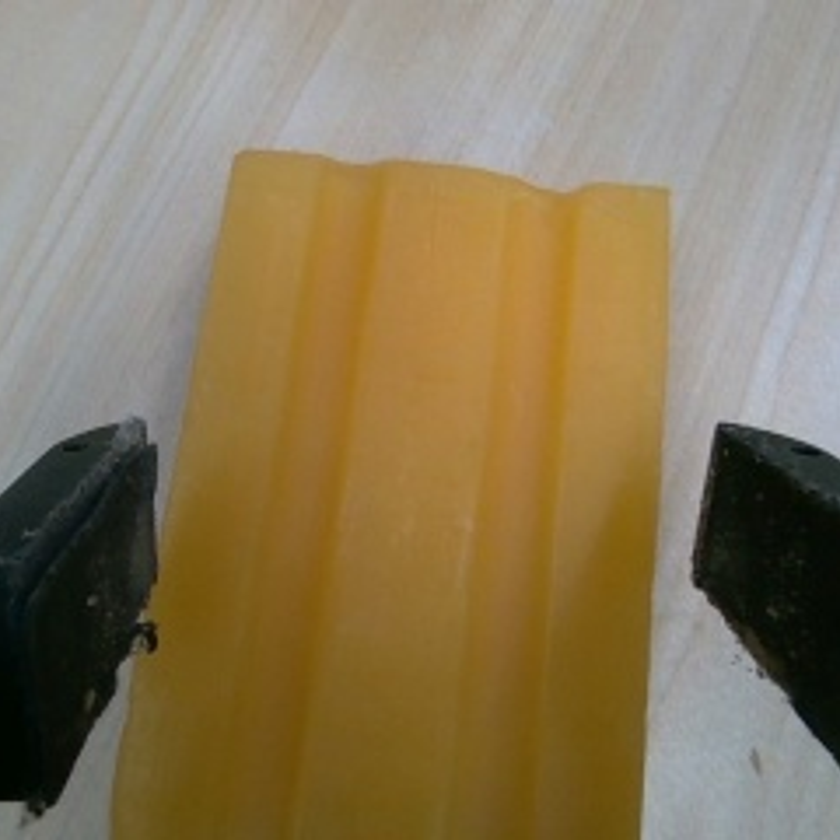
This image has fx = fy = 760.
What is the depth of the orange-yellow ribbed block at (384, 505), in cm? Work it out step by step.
Actual span ~ 6.8 cm
Edge pixels: (172, 494), (651, 521)
Apparent span = sqrt((651 - 172)**2 + (521 - 494)**2) = 480 px
Depth = focal length * actual span / apparent span = 760 * 6.8 / 480 = 10.8 cm
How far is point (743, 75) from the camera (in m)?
0.157
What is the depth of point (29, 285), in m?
0.152
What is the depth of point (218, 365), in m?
0.114
